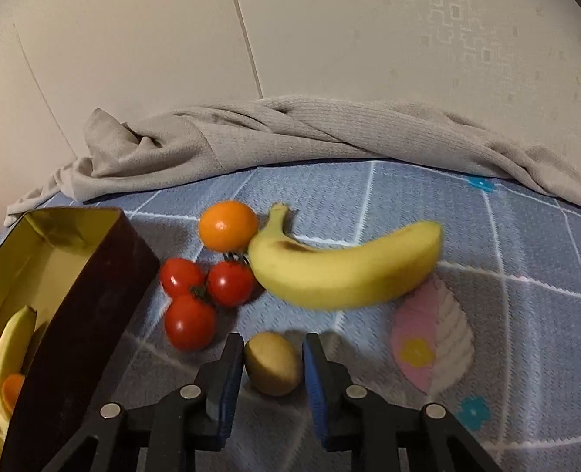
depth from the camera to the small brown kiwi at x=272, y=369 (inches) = 4.0
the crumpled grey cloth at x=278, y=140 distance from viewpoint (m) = 0.227
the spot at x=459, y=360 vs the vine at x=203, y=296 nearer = spot at x=459, y=360
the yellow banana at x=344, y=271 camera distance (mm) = 125
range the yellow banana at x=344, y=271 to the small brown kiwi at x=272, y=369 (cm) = 5.6
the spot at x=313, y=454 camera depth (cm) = 8.9
